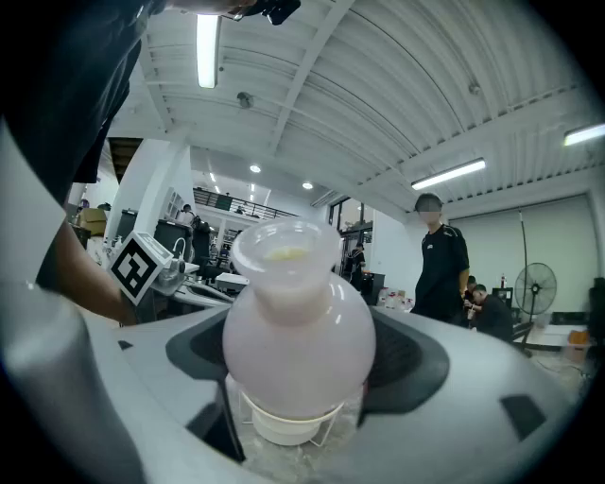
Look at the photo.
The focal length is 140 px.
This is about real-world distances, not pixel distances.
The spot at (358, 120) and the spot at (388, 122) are 0.4 m apart.
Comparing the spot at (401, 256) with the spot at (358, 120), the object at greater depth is the spot at (401, 256).
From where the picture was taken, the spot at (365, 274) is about 3.5 m away.
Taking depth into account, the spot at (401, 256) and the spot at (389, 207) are 1.4 m apart.
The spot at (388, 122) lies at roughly 1.2 m from the camera.
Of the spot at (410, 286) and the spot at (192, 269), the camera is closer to the spot at (192, 269).
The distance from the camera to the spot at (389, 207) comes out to 3.1 m.
